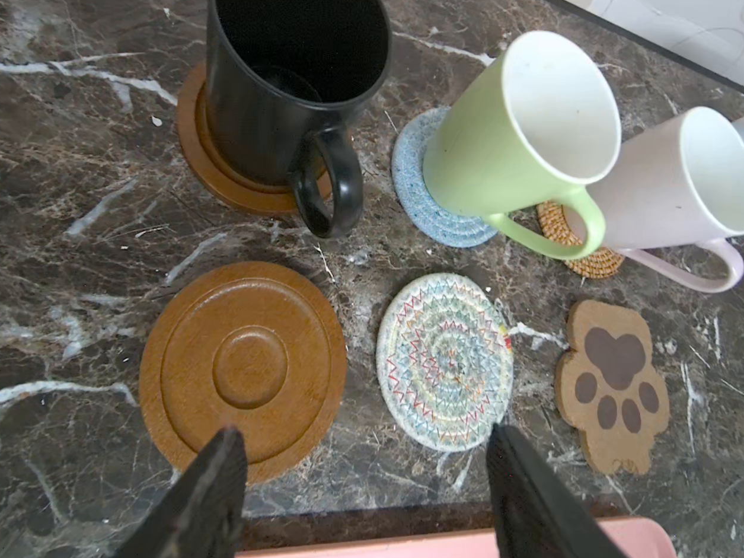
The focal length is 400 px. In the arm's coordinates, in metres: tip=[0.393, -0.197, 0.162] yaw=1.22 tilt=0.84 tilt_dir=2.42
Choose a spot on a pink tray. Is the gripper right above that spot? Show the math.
Pink tray: at (460, 555)
Spot straight below the gripper: (268, 398)
Error right in the picture ≈ 0.123 m
Error up in the picture ≈ -0.088 m
Picture right, in the arm's axes = (cos(yaw), sin(yaw)) = (cos(1.22), sin(1.22)) = (0.344, 0.939)
Picture up, in the arm's axes = (-sin(yaw), cos(yaw)) = (-0.939, 0.344)
Move = error right × picture right + error up × picture up = 0.123 × (0.344, 0.939) + (-0.088) × (-0.939, 0.344) = (0.125, 0.085) m
Target = tip + move = (0.393, -0.197) + (0.125, 0.085) = (0.518, -0.112) m
Distance to move = √(0.125² + 0.085²) = 0.151 m
Lined up (within 0.02 m)? 0.151 ≥ 0.02, so no
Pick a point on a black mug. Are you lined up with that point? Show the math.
Black mug: at (297, 28)
Spot straight below the gripper: (268, 398)
Error right in the picture ≈ -0.007 m (as if seen from straight overhead; perspective puts the point's pixel right of the landing spot)
Error up in the picture ≈ 0.181 m
Picture right, in the arm's axes = (cos(yaw), sin(yaw)) = (cos(1.22), sin(1.22)) = (0.344, 0.939)
Picture up, in the arm's axes = (-sin(yaw), cos(yaw)) = (-0.939, 0.344)
Move = error right × picture right + error up × picture up = -0.007 × (0.344, 0.939) + 0.181 × (-0.939, 0.344) = (-0.172, 0.056) m
Target = tip + move = (0.393, -0.197) + (-0.172, 0.056) = (0.221, -0.141) m
Distance to move = √((-0.172)² + 0.056²) = 0.181 m
Lined up (within 0.02 m)? 0.181 ≥ 0.02, so no
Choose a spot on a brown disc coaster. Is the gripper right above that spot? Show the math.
Brown disc coaster: at (602, 263)
Spot straight below the gripper: (268, 398)
Error right in the picture ≈ 0.277 m
Error up in the picture ≈ 0.093 m
Picture right, in the arm's axes = (cos(yaw), sin(yaw)) = (cos(1.22), sin(1.22)) = (0.344, 0.939)
Picture up, in the arm's axes = (-sin(yaw), cos(yaw)) = (-0.939, 0.344)
Move = error right × picture right + error up × picture up = 0.277 × (0.344, 0.939) + 0.093 × (-0.939, 0.344) = (0.008, 0.292) m
Target = tip + move = (0.393, -0.197) + (0.008, 0.292) = (0.401, 0.095) m
Distance to move = √(0.008² + 0.292²) = 0.292 m
Lined up (within 0.02 m)? 0.292 ≥ 0.02, so no
